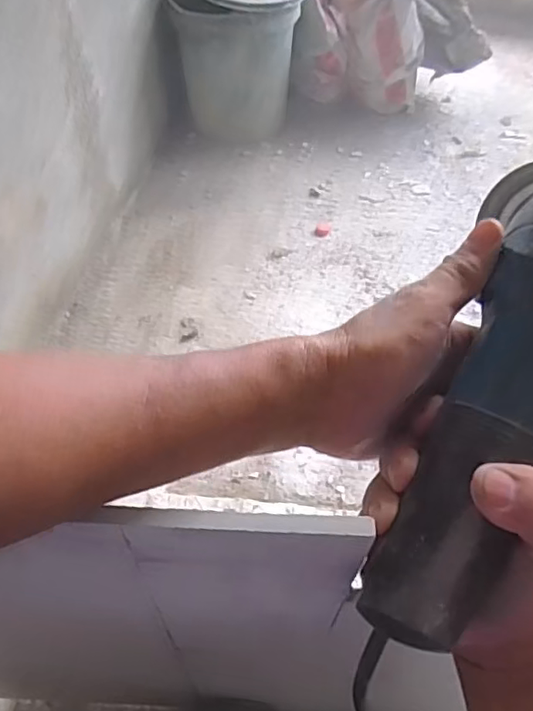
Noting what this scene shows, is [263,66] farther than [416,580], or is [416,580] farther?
[263,66]

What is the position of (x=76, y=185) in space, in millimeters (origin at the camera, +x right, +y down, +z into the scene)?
(-352, -312, 1122)

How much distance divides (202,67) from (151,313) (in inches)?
24.36

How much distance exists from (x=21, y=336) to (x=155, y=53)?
2.489 feet

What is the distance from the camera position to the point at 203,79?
1.406m

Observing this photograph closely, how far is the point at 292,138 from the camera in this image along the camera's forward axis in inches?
60.54

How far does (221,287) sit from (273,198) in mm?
311

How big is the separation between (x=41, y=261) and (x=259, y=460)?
511mm

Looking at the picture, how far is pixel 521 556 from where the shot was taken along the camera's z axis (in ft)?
0.848

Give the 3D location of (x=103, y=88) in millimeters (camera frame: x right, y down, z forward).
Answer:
(-307, -502, 1157)

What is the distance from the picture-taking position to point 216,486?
0.936 meters

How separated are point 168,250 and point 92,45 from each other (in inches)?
15.57

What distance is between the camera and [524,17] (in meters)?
1.942

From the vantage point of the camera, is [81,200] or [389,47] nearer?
[81,200]

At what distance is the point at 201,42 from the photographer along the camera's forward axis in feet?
4.484

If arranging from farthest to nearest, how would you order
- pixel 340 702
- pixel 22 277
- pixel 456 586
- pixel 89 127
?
pixel 89 127 → pixel 22 277 → pixel 340 702 → pixel 456 586

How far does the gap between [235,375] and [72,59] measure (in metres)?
0.970

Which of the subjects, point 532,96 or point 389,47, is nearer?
point 389,47

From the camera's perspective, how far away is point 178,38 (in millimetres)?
1411

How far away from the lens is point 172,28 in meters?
1.395

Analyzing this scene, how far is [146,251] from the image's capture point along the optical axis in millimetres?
1279

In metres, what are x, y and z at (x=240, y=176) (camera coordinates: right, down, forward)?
(-0.062, -0.422, 1.447)

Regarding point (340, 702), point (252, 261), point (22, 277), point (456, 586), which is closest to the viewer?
point (456, 586)
